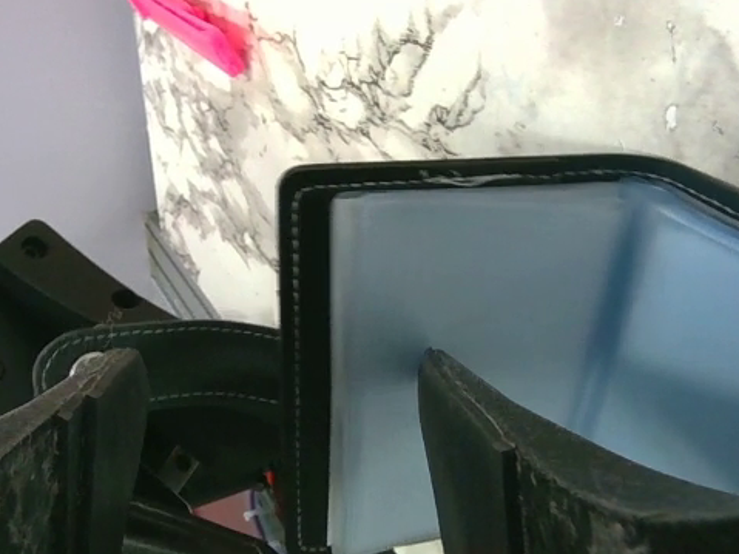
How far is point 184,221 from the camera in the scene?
50.5 cm

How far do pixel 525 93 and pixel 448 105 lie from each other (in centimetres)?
3.2

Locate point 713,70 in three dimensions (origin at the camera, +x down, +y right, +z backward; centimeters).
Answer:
(-3.8, 6.3, -13.0)

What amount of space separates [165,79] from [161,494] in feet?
1.16

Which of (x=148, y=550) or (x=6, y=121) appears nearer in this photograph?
(x=148, y=550)

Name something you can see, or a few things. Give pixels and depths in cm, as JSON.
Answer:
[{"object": "blue sleeve", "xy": [509, 352], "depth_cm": 15.3}]

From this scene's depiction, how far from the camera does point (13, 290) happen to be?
7.38 inches

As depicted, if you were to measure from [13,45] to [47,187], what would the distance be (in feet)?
0.40

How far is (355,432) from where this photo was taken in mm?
154

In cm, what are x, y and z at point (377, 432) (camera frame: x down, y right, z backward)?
(3.6, 0.1, -15.6)

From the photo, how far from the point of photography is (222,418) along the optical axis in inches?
7.08

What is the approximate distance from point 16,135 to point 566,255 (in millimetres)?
528

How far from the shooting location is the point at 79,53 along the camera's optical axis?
53.2 centimetres

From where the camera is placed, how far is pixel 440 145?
0.21m

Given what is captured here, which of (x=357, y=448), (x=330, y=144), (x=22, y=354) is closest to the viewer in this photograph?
(x=357, y=448)

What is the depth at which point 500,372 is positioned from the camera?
0.15 m

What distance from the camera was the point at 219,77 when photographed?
0.36 m

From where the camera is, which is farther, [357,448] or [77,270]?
[77,270]
